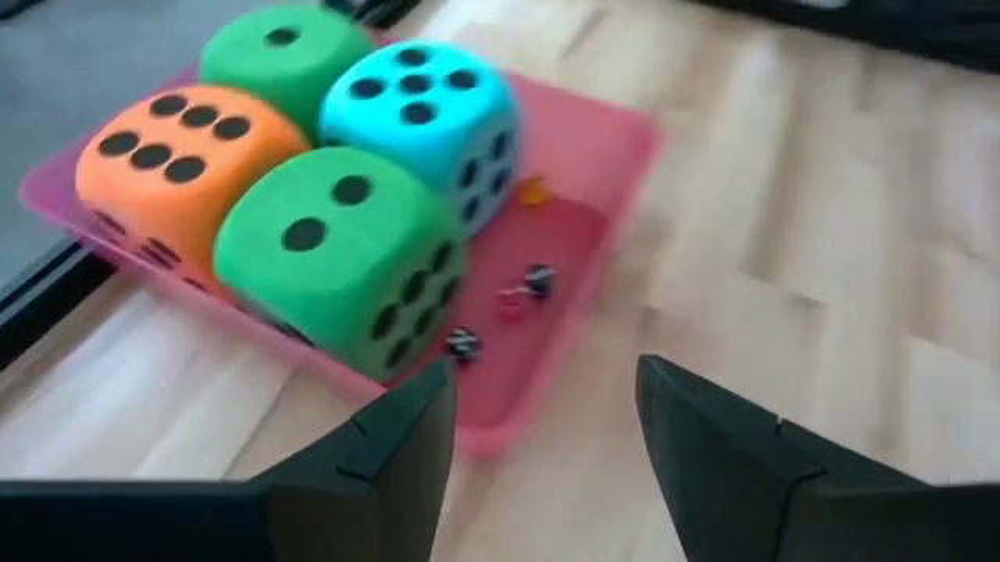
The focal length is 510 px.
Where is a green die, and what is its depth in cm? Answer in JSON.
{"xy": [341, 247], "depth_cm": 19.0}
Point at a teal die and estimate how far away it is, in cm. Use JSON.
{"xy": [417, 106], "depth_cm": 23.5}
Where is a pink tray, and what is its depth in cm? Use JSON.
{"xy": [591, 141], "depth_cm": 27.8}
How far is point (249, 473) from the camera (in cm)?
22.3
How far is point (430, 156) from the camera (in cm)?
22.5
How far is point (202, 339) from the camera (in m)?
0.260
